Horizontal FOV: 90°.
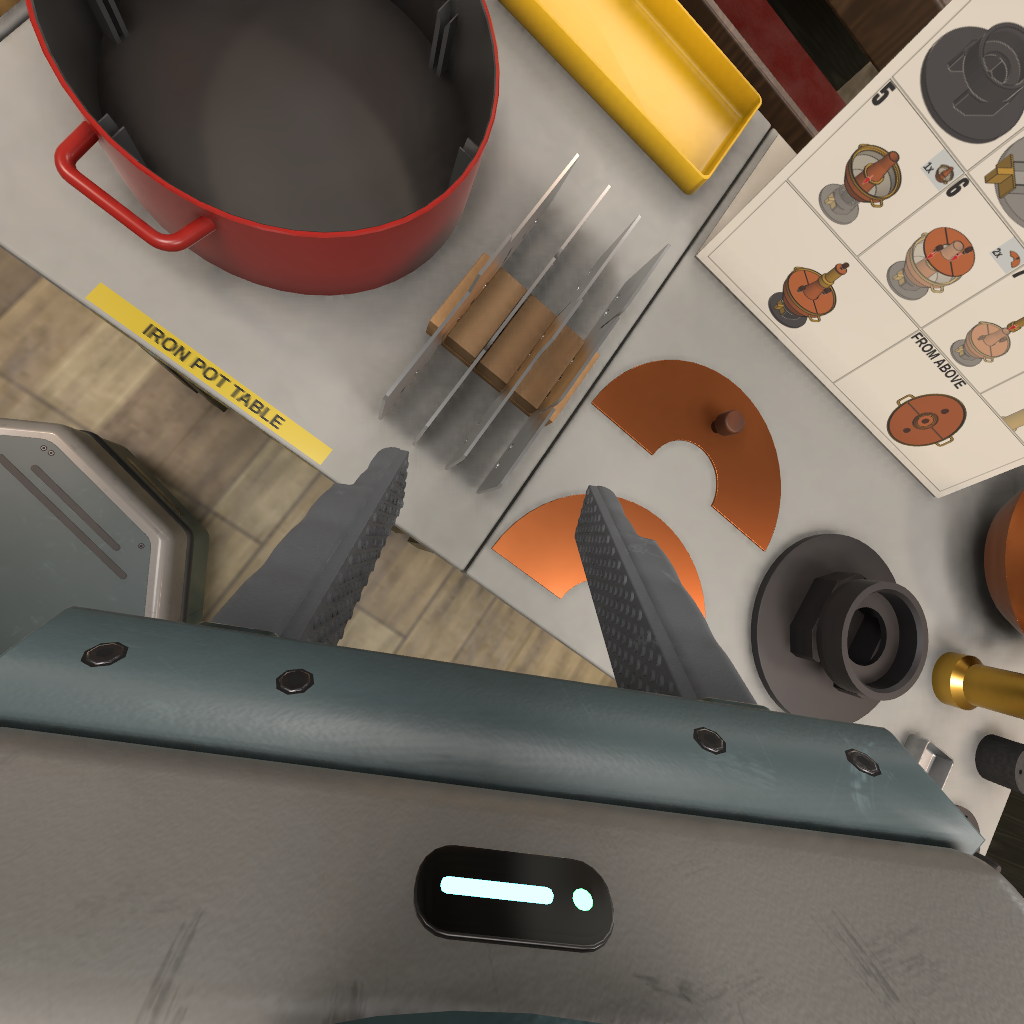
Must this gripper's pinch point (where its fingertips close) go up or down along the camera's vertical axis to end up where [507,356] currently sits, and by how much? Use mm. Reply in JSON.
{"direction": "up", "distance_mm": 127}

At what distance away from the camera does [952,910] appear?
2.22 inches

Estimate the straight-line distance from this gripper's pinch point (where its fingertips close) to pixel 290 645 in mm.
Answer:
139

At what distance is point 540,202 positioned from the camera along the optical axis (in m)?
0.40

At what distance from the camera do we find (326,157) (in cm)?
42.3

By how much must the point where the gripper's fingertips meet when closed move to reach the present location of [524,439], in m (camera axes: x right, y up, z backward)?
(0.017, 0.051, -0.203)

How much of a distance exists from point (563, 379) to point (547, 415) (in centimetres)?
6.3

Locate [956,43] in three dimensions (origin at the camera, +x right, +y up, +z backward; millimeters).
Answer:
(326, 343, -376)

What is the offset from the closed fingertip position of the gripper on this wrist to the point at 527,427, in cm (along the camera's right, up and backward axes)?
(2.0, 6.5, -22.8)

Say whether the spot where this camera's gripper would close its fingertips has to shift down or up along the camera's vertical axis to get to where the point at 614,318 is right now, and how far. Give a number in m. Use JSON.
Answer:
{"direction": "up", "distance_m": 0.151}

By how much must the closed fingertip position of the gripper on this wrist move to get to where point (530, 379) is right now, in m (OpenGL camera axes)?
(0.023, 0.108, -0.238)

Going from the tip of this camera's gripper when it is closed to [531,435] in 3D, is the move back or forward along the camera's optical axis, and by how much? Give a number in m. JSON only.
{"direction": "forward", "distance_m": 0.188}

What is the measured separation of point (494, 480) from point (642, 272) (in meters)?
0.23

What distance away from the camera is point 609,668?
0.49 m

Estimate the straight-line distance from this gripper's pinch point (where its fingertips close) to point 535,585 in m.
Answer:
0.28

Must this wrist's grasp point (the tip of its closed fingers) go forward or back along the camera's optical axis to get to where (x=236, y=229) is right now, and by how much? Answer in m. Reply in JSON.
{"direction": "forward", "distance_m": 0.126}

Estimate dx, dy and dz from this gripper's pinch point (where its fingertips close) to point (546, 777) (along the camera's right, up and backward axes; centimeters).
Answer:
(1.1, -3.9, 14.5)

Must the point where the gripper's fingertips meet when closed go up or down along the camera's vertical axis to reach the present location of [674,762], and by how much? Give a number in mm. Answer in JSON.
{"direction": "down", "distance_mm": 40}

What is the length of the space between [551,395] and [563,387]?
26 millimetres

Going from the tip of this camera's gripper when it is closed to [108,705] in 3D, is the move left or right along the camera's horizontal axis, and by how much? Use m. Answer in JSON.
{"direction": "left", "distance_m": 0.040}
